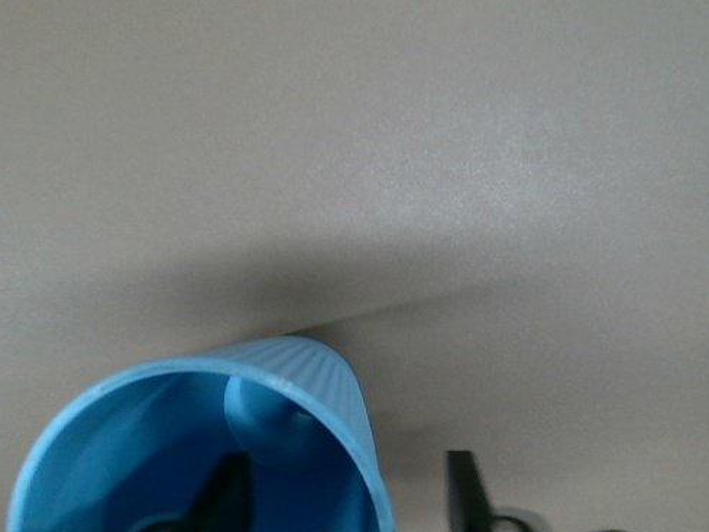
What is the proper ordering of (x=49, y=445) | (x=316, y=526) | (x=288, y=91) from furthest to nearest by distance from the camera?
1. (x=288, y=91)
2. (x=316, y=526)
3. (x=49, y=445)

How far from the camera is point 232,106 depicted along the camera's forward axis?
0.219 m

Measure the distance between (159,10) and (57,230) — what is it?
0.310ft

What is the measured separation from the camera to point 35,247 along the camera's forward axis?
0.746 ft

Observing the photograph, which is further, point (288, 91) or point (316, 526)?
point (288, 91)

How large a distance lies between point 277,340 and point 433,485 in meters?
0.086

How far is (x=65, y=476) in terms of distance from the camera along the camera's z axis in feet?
0.452

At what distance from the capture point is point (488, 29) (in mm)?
210

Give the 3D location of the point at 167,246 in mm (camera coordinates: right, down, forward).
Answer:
(-73, -8, 224)

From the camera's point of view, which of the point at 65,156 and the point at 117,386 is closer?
the point at 117,386

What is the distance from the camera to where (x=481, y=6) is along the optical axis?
0.210 metres

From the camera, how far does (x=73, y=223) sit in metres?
0.226

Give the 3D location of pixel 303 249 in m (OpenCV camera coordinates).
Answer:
(-0.020, -0.006, 0.220)

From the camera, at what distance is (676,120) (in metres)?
0.207

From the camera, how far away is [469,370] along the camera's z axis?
21.8 centimetres

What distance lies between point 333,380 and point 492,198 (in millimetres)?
94

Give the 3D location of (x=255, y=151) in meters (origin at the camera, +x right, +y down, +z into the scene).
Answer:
(-0.038, -0.044, 0.219)

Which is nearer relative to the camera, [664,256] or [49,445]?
[49,445]

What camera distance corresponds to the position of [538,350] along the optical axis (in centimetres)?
21.5

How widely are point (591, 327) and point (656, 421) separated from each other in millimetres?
46

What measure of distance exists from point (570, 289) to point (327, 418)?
124mm

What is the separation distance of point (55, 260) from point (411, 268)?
5.55 inches

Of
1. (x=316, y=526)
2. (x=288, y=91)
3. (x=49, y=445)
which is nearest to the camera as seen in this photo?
(x=49, y=445)
